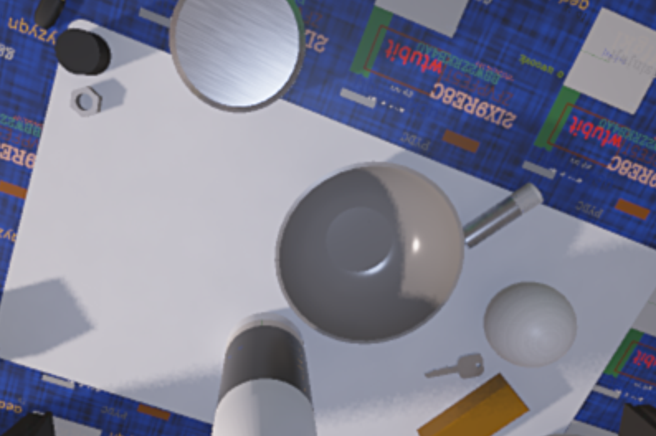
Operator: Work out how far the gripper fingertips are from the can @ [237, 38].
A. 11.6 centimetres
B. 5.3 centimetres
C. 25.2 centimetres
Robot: C.
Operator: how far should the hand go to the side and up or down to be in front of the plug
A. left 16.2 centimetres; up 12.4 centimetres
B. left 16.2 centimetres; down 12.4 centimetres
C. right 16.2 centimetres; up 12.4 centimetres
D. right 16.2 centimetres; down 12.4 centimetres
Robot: A.
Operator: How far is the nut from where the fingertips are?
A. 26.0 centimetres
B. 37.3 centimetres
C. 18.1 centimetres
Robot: B.
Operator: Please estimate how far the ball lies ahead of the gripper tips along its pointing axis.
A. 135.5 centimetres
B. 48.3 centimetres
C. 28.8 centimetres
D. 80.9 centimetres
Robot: C.
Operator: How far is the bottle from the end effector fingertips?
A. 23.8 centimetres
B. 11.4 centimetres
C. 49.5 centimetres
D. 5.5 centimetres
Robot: A.
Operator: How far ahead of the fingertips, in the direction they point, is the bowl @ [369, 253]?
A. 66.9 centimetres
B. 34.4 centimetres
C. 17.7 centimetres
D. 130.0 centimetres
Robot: B.
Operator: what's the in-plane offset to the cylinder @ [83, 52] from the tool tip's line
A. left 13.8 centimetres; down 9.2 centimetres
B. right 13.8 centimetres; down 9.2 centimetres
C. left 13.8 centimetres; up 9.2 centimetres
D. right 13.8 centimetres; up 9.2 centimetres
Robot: C.
